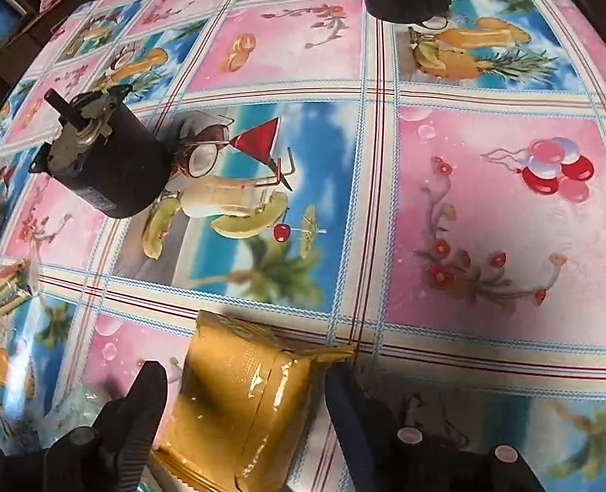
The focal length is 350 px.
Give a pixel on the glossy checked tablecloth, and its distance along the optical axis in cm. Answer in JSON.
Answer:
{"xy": [503, 213], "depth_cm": 14.4}

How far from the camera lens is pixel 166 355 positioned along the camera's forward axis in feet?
0.50

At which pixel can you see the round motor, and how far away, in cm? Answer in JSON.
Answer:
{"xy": [109, 168], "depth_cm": 15.7}

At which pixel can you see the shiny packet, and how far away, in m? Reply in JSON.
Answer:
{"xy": [244, 415], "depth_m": 0.105}

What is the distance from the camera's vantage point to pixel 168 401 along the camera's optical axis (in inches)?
5.52

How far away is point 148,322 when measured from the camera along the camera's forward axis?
16.1 centimetres

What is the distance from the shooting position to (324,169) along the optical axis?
6.89 inches

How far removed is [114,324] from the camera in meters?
0.16

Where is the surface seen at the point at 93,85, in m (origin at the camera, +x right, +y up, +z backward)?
(-0.210, 0.177, -0.289)

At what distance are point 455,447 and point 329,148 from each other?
15.3 centimetres

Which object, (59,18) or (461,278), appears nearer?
(461,278)

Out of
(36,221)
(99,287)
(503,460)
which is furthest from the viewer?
(36,221)

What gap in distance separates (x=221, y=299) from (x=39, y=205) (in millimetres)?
203

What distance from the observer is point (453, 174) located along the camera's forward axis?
159 mm

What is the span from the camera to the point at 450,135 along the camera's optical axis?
0.17m

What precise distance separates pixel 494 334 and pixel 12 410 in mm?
289

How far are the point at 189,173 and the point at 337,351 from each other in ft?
0.44

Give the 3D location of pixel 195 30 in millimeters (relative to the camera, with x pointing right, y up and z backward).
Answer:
(-94, 214, -279)

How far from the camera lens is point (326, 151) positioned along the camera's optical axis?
0.589ft

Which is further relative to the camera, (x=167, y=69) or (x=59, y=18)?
(x=59, y=18)
